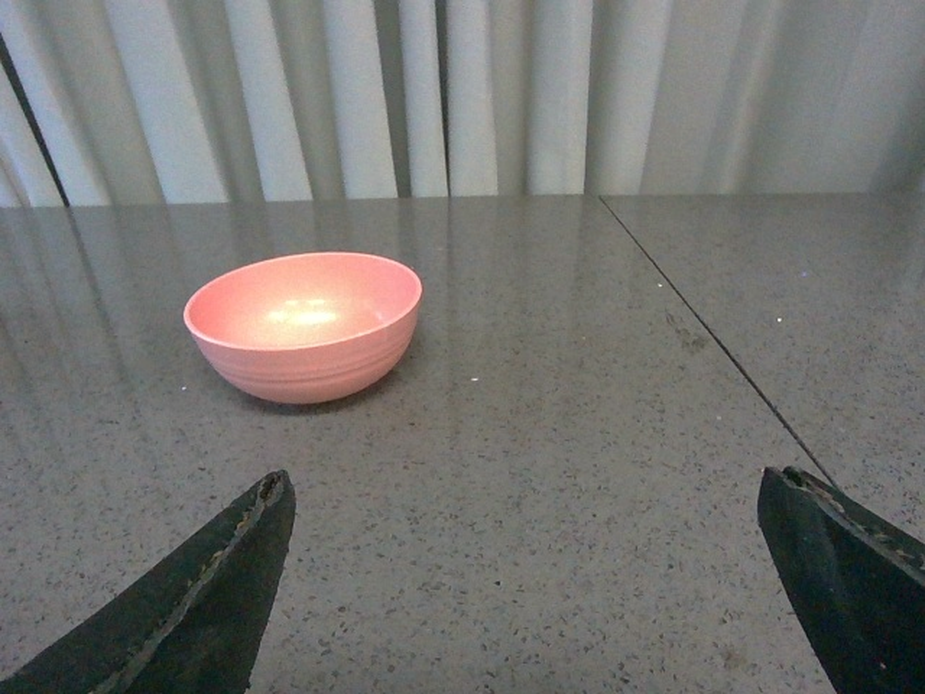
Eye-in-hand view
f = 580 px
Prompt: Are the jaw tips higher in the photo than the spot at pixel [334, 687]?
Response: yes

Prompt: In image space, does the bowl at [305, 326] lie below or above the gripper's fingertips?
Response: above

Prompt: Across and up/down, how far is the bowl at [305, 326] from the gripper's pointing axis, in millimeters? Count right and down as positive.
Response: [-118, 114]

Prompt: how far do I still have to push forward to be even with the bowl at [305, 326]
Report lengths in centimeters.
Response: 28.0

